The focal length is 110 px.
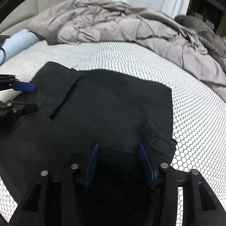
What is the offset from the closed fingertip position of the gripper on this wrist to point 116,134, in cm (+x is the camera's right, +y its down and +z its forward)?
(-0.3, -1.4, 1.8)

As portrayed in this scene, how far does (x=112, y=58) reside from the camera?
28.7cm

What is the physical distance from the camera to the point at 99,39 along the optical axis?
39.4cm

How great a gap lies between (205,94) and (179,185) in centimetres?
31.9

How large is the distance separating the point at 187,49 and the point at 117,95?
37.2 centimetres

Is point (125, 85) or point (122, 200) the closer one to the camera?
point (122, 200)

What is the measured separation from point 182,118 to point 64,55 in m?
0.374

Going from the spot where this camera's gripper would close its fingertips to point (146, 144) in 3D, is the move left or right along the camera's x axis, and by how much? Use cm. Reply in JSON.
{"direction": "right", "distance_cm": 3.8}

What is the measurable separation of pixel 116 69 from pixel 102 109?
12.9 cm

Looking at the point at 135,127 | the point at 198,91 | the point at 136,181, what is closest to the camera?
the point at 136,181

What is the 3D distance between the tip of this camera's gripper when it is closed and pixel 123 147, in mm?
9

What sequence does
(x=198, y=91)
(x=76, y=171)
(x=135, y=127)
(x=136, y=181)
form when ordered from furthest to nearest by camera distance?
(x=198, y=91) > (x=135, y=127) > (x=136, y=181) > (x=76, y=171)

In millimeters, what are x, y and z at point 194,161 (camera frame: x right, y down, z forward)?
(125, 72, 117)

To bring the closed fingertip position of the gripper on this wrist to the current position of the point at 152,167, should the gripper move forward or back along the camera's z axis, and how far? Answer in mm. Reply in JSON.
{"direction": "back", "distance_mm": 51}

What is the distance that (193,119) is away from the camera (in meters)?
0.163

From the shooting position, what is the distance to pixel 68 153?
120 millimetres

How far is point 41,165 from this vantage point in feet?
0.351

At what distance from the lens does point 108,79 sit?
19.9 cm

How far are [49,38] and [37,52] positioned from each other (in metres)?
0.150

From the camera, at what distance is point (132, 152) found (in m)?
0.130

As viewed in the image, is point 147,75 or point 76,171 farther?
point 147,75

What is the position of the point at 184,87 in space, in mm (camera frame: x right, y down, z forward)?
(185, -69, 230)

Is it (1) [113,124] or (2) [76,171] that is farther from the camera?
(1) [113,124]

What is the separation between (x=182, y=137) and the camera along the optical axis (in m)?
0.140

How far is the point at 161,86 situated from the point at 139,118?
0.333 ft

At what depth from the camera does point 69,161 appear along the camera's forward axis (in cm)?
11.3

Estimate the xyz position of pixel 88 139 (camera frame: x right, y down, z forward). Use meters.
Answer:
(-0.033, 0.034, 0.136)
